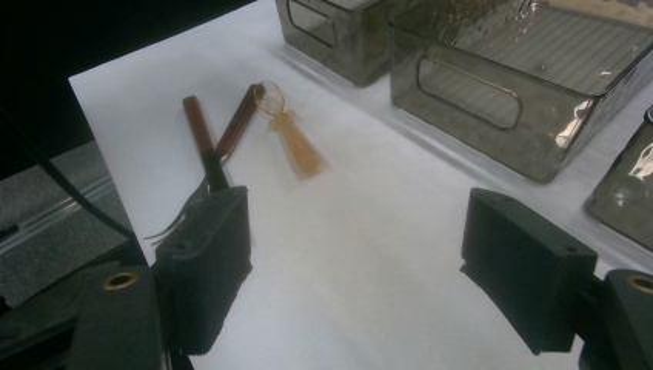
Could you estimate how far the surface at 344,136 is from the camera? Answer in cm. Roughly 29.6 cm.
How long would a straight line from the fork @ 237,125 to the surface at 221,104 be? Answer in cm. Roughly 5.4 cm.
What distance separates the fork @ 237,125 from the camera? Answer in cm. Roughly 31.6 cm.
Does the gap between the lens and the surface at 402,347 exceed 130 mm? Yes.
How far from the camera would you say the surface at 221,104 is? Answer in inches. Roughly 13.9 in.
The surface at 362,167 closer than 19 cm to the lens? No.
